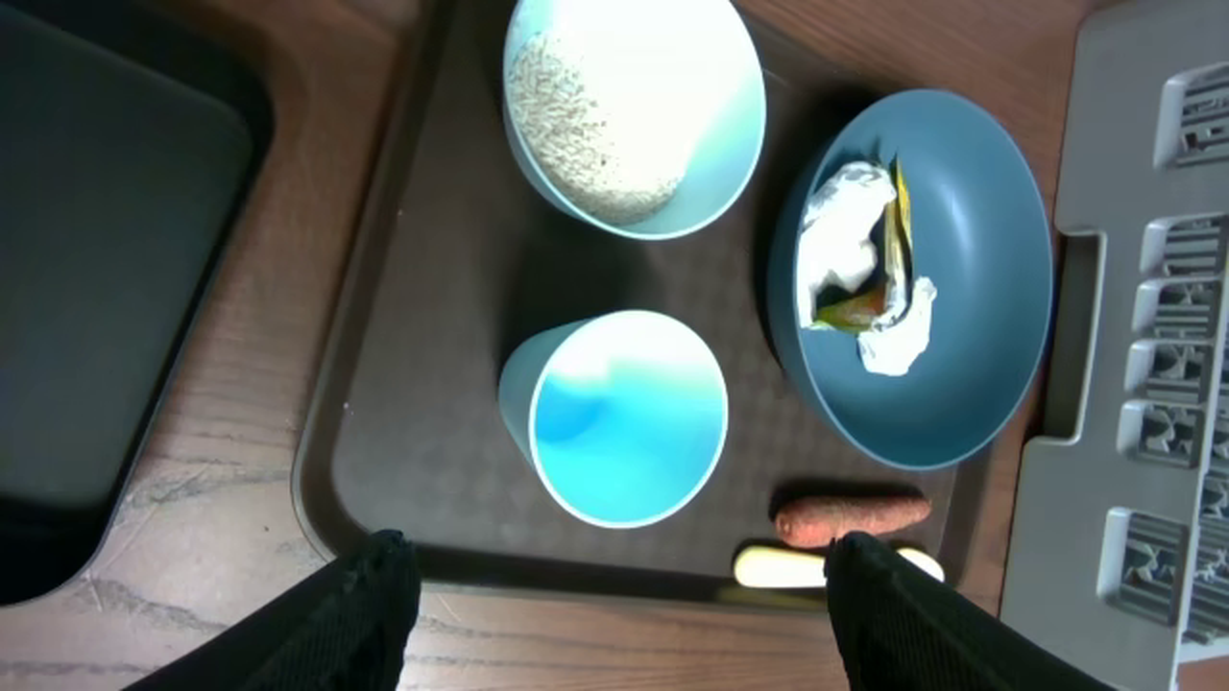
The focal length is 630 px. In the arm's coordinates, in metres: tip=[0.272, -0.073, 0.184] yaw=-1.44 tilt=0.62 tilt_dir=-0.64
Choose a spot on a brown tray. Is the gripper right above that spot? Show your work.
Brown tray: at (481, 269)
Going straight down, the gripper lands at: (416, 410)
Gap right in the picture ~ 0.027 m
Gap up in the picture ~ 0.061 m
Picture right, in the arm's axes = (cos(yaw), sin(yaw)) = (cos(-1.44), sin(-1.44)) = (0.130, -0.991)
Picture up, in the arm's axes = (-sin(yaw), cos(yaw)) = (0.991, 0.130)
Move = gap right * picture right + gap up * picture up = 0.027 * (0.130, -0.991) + 0.061 * (0.991, 0.130) = (0.064, -0.019) m
Target = tip + move = (0.272, -0.073) + (0.064, -0.019) = (0.336, -0.092) m
Distance to move = sqrt(0.064**2 + (-0.019)**2) = 0.067 m
Lined up (within 0.02 m)? 0.067 >= 0.02, so no
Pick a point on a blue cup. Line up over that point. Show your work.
Blue cup: at (611, 384)
Going straight down, the gripper lands at: (416, 410)
Gap right in the picture ~ 0.086 m
Gap up in the picture ~ 0.010 m
Picture right, in the arm's axes = (cos(yaw), sin(yaw)) = (cos(-1.44), sin(-1.44)) = (0.130, -0.991)
Picture up, in the arm's axes = (-sin(yaw), cos(yaw)) = (0.991, 0.130)
Move = gap right * picture right + gap up * picture up = 0.086 * (0.130, -0.991) + 0.010 * (0.991, 0.130) = (0.021, -0.084) m
Target = tip + move = (0.272, -0.073) + (0.021, -0.084) = (0.293, -0.157) m
Distance to move = sqrt(0.021**2 + (-0.084)**2) = 0.087 m
Lined up already (within 0.02 m)? 0.087 >= 0.02, so no
